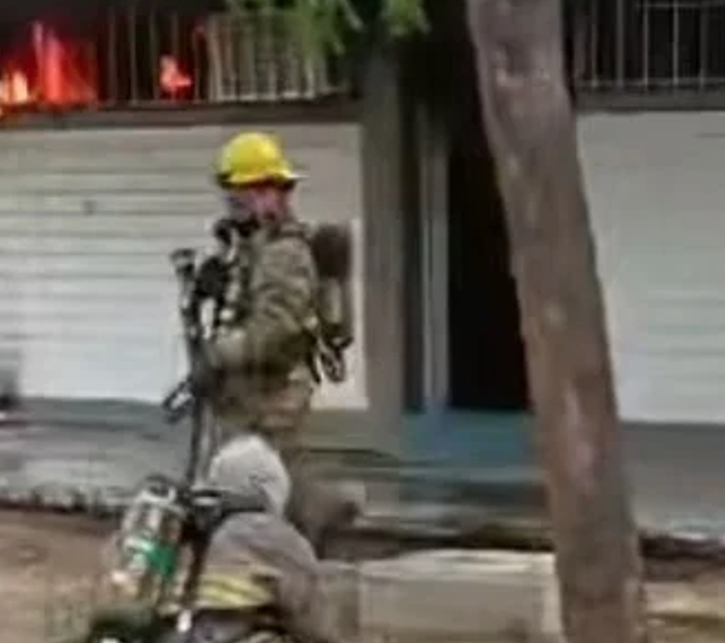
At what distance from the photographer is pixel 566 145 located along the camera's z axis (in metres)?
7.02

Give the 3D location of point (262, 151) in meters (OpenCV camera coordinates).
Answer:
(-0.34, -0.58, 10.25)

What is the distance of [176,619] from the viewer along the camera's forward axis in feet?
23.8

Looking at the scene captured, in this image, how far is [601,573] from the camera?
22.9 ft

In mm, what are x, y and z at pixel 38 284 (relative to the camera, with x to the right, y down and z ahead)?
(-2004, -226, 18643)

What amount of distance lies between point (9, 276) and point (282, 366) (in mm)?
8928

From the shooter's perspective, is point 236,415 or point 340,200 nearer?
point 236,415

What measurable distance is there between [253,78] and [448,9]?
214 cm

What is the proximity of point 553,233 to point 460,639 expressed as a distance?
350 centimetres

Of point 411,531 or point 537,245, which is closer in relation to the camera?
point 537,245

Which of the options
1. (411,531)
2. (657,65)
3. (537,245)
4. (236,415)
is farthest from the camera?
(657,65)

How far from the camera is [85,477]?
49.0ft

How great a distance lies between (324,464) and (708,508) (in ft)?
9.13

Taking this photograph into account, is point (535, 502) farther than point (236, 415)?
Yes

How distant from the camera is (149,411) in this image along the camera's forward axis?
1800 cm

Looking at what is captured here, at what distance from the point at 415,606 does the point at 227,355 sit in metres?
1.12

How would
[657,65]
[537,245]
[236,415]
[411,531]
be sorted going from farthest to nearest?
[657,65], [411,531], [236,415], [537,245]

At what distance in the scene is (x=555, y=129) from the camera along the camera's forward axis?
6.99 m

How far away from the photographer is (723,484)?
1426 centimetres

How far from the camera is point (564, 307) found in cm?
697

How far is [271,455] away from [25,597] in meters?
3.78

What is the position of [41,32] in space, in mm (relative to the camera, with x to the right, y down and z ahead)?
(-1958, -1762, 18347)

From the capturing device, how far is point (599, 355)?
701 centimetres
